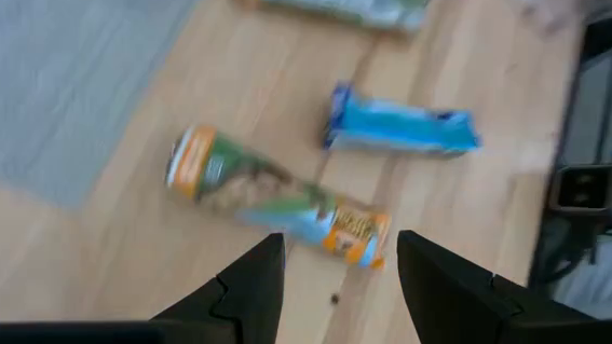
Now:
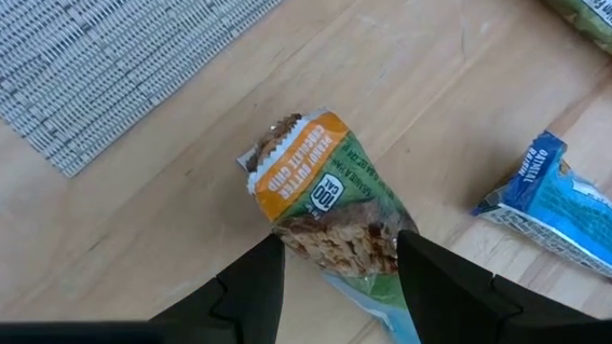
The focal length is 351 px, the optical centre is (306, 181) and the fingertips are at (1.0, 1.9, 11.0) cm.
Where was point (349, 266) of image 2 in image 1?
[246, 200]
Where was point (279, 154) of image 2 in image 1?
[179, 159]
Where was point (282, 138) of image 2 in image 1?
[178, 150]
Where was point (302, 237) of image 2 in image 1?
[212, 197]
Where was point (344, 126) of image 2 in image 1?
[213, 130]
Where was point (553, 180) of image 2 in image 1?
[357, 108]
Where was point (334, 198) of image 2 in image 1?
[219, 169]
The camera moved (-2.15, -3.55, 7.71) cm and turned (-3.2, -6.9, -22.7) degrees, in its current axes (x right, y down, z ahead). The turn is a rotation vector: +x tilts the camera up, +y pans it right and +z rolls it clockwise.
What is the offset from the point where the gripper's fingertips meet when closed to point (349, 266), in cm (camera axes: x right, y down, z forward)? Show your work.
Match in image 1: (246, 200)
Lens distortion: small
With the camera's turn undone = (246, 200) rotated by (3.2, 6.9, 22.7) degrees = (289, 165)
Parallax in y = 165 - 266 = -101 px
Pixels from centre = 165 - 181 = -16 px
Depth = (focal length * move down - pixels from centre * move ahead) / parallax = (351 * (-3.55) - (-16) * 7.71) / (-101) = (-1246.05 - (-123.36)) / (-101) = -1122.69 / (-101) = 11.1 cm
Right of the camera = (x - centre x) * depth / focal length = (349 - 306) * 11.1 / 351 = 1.4 cm
Down from the camera = (y - centre y) * depth / focal length = (266 - 181) * 11.1 / 351 = 2.7 cm
From the fingertips = (right, down, depth) - fingertips = (1.4, 2.7, 11.1) - (1.0, 1.9, 11.0) = (0.4, 0.8, 0.1) cm
Between the fingers? yes
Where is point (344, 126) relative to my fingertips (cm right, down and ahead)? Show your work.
Match in image 1: (213, 130)
Lens distortion: small
With the camera's turn undone = (213, 130) rotated by (3.2, 6.9, 22.7) degrees = (285, 88)
Parallax in x = 285 - 344 = -59 px
Pixels from centre = 285 - 306 = -21 px
Depth = (focal length * move right - pixels from centre * move ahead) / parallax = (351 * (-2.15) - (-21) * 7.71) / (-59) = (-754.65 - (-161.91)) / (-59) = -592.74 / (-59) = 10.0 cm
Right of the camera = (x - centre x) * depth / focal length = (344 - 306) * 10.0 / 351 = 1.1 cm
Down from the camera = (y - centre y) * depth / focal length = (126 - 181) * 10.0 / 351 = -1.6 cm
From the fingertips = (right, down, depth) - fingertips = (1.1, -1.6, 10.0) - (1.0, 1.9, 11.0) = (0.1, -3.5, -1.0) cm
Between the fingers? no
